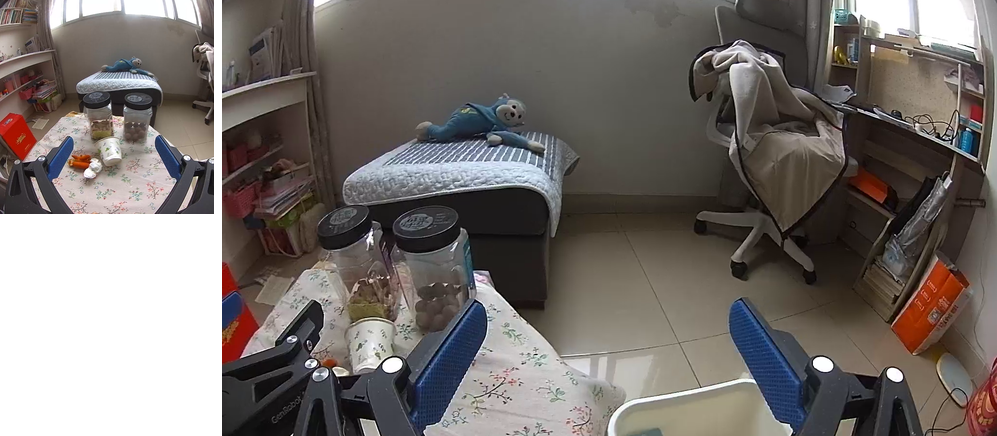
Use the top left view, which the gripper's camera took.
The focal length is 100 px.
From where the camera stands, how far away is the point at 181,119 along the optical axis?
0.78 meters

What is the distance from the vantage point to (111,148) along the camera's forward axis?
0.28 metres

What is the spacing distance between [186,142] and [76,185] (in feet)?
2.53

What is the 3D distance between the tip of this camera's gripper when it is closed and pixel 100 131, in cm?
24.6

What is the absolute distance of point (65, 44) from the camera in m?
1.04

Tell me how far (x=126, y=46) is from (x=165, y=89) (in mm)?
703

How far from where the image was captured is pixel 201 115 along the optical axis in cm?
76.4

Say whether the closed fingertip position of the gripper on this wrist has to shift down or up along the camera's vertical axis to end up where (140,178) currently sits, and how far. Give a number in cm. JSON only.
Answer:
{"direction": "down", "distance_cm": 17.0}

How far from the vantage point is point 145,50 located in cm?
94.3

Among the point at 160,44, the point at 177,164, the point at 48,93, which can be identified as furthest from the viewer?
the point at 48,93

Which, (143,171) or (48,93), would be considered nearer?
(143,171)

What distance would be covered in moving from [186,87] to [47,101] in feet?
5.83

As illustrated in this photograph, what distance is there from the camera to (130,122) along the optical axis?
0.32 metres

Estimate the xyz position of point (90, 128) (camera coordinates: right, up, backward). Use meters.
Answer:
(-0.063, -0.080, -0.373)

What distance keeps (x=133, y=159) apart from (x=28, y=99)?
1.29 metres

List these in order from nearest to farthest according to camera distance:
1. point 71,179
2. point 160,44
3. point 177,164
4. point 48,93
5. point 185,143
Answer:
point 177,164, point 71,179, point 185,143, point 160,44, point 48,93

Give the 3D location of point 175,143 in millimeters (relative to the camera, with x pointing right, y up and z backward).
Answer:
(494, -264, -584)

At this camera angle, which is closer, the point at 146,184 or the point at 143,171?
the point at 146,184

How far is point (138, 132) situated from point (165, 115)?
2.327 ft

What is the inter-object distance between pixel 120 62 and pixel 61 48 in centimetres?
85.2

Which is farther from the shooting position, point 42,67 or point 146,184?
point 42,67

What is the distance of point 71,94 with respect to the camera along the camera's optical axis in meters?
1.38

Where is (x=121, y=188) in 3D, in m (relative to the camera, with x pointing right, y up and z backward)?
(0.034, -0.223, -0.210)

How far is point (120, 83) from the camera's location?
596 millimetres

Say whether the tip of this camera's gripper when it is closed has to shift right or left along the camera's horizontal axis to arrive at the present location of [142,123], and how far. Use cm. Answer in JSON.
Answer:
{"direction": "right", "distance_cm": 10.5}

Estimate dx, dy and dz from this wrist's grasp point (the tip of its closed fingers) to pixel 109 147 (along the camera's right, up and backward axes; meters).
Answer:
(-0.004, -0.083, -0.158)

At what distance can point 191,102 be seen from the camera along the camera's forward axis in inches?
40.30
